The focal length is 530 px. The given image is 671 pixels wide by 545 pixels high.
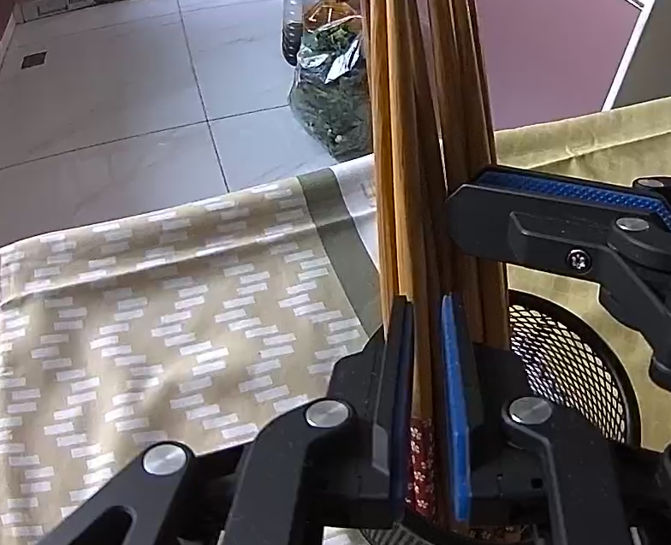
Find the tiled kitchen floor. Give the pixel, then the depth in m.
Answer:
[118, 101], 1.559 m

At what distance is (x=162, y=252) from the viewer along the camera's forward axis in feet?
0.930

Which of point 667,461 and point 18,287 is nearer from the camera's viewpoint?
point 667,461

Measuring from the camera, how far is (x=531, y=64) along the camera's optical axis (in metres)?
0.823

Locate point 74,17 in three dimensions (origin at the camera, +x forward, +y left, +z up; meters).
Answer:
(1.894, 1.186, 1.020)

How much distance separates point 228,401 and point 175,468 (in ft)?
0.568

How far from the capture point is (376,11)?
121mm

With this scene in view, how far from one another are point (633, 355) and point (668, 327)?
8.66 inches

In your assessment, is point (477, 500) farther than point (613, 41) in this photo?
No

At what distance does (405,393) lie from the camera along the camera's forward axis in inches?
3.52

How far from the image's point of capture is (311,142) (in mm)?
1477

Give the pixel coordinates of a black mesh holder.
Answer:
(567,363)

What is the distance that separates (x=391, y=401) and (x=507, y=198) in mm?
59

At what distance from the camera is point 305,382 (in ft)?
0.818

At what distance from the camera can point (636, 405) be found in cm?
14.3

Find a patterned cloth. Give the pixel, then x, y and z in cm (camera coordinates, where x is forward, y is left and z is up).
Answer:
(92,333), at (25.5, 12.7, -3.6)

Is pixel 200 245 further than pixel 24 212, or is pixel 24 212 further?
pixel 24 212

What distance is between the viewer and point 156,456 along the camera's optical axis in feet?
0.249

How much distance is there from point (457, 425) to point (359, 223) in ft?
0.764

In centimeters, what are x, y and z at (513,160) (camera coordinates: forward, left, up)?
(34.6, -12.4, 7.7)
